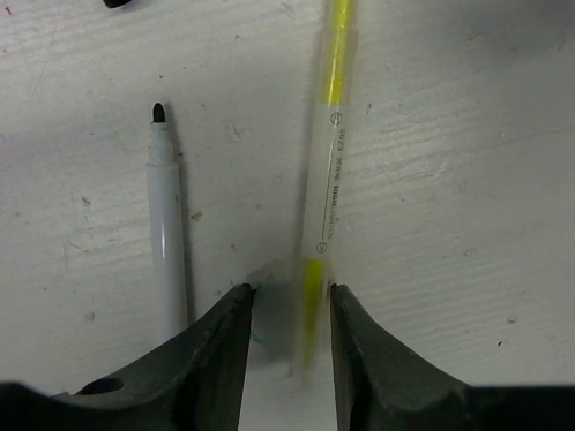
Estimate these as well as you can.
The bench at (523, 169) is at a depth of 0.147 m.
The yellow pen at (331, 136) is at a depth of 0.140 m.
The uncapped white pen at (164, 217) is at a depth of 0.139 m.
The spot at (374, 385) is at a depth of 0.072 m.
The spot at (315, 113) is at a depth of 0.138 m.
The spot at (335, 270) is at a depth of 0.154 m.
